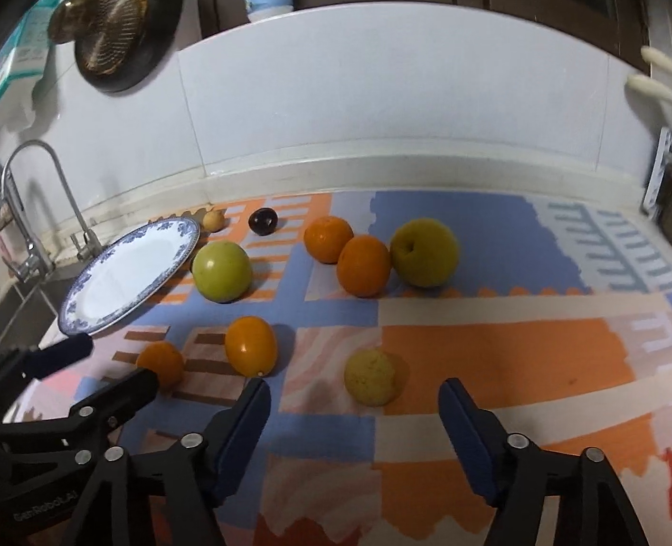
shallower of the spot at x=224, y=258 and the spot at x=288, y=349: The spot at x=288, y=349
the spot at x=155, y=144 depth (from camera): 354mm
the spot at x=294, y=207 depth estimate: 332mm
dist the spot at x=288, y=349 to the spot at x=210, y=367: 55mm
